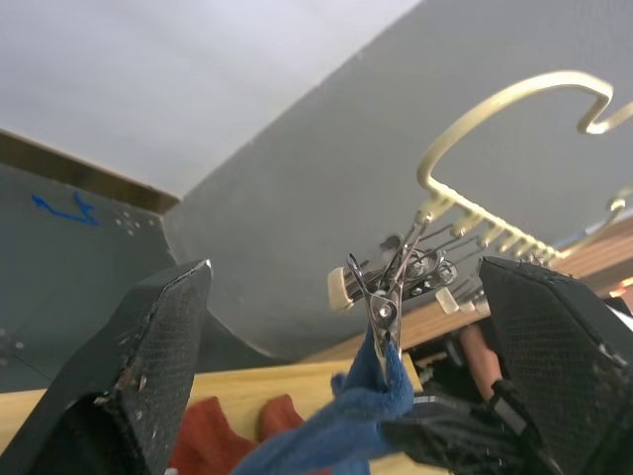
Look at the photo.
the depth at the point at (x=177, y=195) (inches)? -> Depth: 48.3 inches.
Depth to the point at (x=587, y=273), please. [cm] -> Close to 48.7 centimeters.
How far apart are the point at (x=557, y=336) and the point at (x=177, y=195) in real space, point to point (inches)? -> Around 49.3 inches, point to point.
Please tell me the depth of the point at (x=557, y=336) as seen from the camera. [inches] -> The point at (x=557, y=336) sits about 2.8 inches away.
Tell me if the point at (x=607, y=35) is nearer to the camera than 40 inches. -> Yes.
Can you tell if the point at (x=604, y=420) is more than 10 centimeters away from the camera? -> No.
